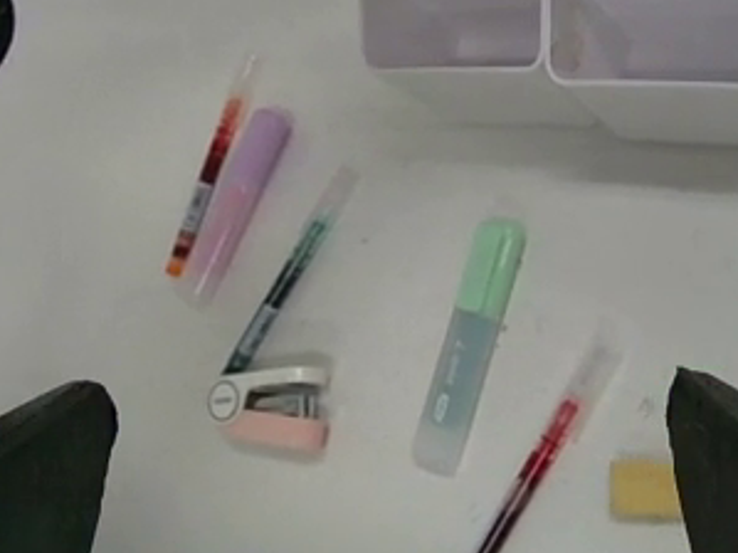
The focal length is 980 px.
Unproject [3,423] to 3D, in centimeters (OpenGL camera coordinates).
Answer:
(-4.6, -1.8, -12.4)

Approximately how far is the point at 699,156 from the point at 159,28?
38.4 cm

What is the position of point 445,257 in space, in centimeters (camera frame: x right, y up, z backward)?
(3.8, 0.9, -48.1)

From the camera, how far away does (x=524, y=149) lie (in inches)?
18.48

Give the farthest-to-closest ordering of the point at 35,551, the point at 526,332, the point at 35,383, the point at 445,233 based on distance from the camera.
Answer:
the point at 35,383 > the point at 445,233 > the point at 526,332 > the point at 35,551

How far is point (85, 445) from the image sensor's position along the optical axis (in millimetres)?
141

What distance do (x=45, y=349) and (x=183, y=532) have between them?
17.6cm

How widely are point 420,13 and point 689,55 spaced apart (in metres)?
0.13

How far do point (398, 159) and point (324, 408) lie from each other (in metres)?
0.14

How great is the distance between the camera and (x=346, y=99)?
0.54m

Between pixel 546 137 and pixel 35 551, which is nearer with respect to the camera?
pixel 35 551

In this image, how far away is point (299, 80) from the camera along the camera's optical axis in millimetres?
567

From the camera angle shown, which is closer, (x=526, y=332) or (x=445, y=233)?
(x=526, y=332)

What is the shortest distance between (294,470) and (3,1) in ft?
0.93

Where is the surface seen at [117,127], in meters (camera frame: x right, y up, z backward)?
(-0.166, 0.099, -0.654)

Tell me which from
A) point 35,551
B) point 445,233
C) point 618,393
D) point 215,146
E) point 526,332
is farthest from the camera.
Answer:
point 215,146

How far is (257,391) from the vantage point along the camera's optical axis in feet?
1.66

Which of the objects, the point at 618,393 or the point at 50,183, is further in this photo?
the point at 50,183

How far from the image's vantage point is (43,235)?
2.208ft

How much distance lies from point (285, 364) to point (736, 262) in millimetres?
240

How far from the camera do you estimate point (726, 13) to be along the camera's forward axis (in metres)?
0.39

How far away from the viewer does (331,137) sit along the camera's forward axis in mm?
543

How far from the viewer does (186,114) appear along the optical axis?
0.62 meters
